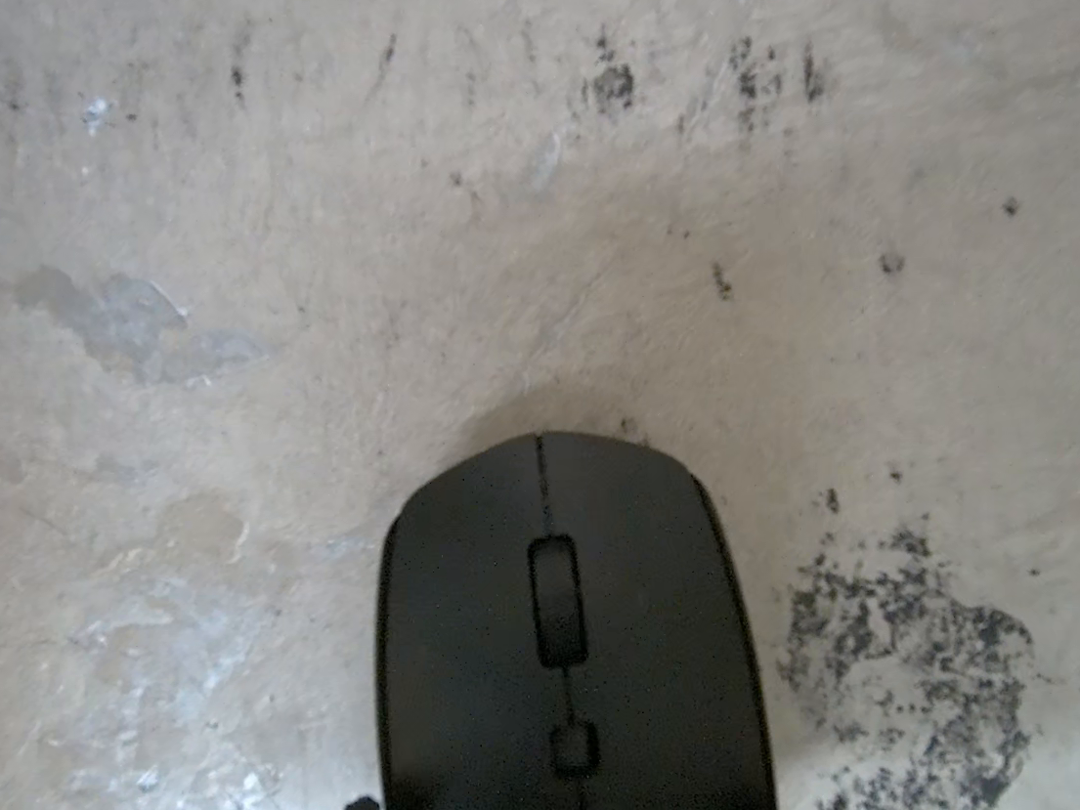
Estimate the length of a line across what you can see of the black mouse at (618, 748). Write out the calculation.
Actual size ≈ 5.4 cm
Edges: (384, 771), (766, 734)
Size in the image = √((766 - 384)² + (771 - 734)²) = 384 px
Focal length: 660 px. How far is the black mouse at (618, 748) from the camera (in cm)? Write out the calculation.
Distance from the camera = focal length × actual size / size in the image = 660 × 5.4 / 384 = 9.3 cm
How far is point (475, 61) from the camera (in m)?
0.11
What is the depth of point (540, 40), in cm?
11.3
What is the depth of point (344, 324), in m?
0.11
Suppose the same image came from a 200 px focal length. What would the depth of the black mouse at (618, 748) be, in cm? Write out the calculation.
Distance from the camera = focal length × actual size / size in the image = 200 × 5.4 / 384 = 2.8 cm
